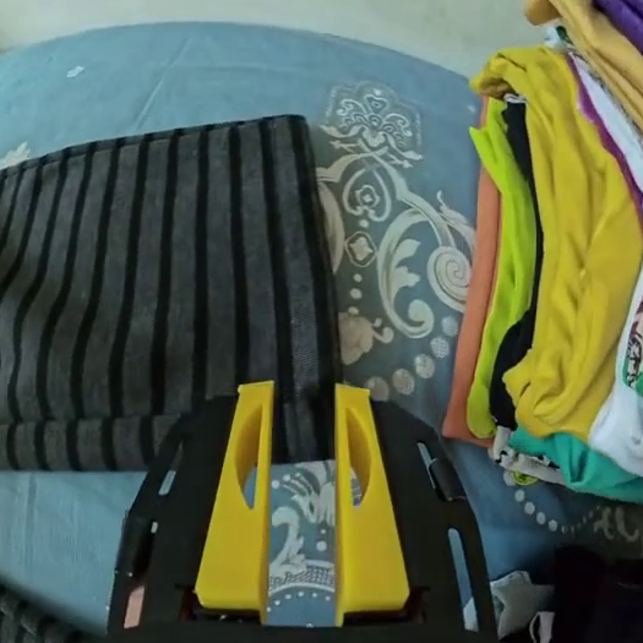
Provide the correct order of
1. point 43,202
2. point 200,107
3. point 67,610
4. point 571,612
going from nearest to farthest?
1. point 571,612
2. point 67,610
3. point 43,202
4. point 200,107

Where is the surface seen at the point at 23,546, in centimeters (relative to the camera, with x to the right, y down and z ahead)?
(-17.9, 12.2, 12.4)

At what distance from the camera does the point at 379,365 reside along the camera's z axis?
0.632 ft

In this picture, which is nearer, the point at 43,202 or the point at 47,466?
the point at 47,466

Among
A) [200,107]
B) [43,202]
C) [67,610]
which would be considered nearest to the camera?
[67,610]

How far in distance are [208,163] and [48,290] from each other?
0.13 m

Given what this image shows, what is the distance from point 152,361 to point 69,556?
0.409 feet

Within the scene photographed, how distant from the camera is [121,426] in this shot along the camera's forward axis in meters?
0.15

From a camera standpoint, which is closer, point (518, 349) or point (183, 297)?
point (518, 349)

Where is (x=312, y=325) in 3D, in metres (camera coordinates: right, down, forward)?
(-0.004, 0.002, 0.180)

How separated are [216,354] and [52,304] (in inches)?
4.39

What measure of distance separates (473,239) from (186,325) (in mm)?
201

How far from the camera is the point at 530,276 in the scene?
0.17 metres

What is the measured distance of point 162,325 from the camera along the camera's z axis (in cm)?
17.4

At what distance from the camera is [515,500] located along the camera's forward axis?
6.91 inches

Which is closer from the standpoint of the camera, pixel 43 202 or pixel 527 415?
pixel 527 415

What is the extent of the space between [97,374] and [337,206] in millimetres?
179

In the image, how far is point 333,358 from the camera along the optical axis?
173mm

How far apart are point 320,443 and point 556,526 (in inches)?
7.04

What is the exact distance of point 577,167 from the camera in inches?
4.59

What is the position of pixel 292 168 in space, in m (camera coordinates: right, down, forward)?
(-0.018, -0.100, 0.215)

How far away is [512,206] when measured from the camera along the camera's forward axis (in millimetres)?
187

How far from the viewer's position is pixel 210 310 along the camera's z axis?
18.1 centimetres
